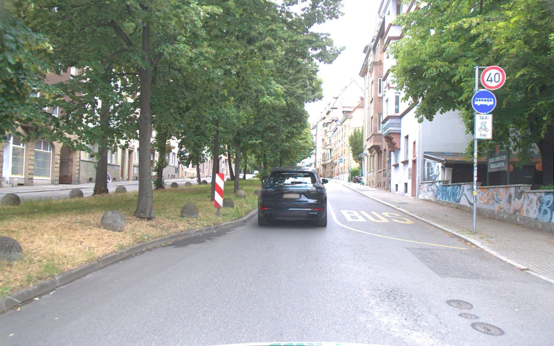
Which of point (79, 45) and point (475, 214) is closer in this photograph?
point (79, 45)

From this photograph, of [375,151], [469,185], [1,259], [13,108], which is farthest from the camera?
[375,151]

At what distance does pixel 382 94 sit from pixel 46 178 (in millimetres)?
28845

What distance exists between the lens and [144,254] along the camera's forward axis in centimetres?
863

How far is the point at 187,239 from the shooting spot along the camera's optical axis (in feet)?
34.7

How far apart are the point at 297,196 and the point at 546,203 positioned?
6.77m

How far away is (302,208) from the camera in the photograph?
1216cm

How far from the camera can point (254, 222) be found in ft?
47.1

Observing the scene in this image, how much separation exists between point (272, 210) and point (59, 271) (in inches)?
262

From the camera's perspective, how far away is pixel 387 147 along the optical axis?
3966 cm

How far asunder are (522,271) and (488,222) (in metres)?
6.85

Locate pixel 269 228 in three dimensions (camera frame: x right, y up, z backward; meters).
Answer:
(-0.34, -1.53, -12.77)

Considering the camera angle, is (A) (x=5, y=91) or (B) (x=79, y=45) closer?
(A) (x=5, y=91)

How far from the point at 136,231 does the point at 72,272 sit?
3212 mm

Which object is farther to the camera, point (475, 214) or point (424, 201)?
point (424, 201)

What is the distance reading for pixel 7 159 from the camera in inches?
1148

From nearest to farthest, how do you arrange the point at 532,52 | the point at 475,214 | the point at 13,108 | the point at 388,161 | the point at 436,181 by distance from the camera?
the point at 13,108, the point at 532,52, the point at 475,214, the point at 436,181, the point at 388,161

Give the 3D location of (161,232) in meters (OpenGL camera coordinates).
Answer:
(-2.67, -1.31, -10.30)

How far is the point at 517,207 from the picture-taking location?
14.5 metres

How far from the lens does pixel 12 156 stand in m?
29.3

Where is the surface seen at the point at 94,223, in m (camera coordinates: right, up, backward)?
(-3.95, -1.09, -9.87)

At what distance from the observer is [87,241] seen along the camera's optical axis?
839cm

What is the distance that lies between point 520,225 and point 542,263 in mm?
5600
